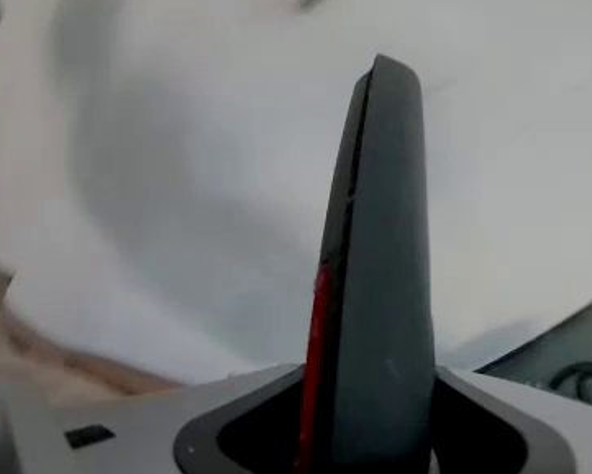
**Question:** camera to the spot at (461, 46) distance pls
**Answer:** 262 mm.

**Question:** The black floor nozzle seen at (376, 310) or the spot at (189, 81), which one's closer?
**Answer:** The black floor nozzle seen at (376, 310).

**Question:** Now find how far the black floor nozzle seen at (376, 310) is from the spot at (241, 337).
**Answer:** 697 mm.

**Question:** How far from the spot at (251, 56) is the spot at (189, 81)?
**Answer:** 119 mm.

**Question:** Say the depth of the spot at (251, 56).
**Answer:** 358 mm.

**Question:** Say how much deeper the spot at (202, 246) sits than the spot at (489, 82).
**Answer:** 297 mm.

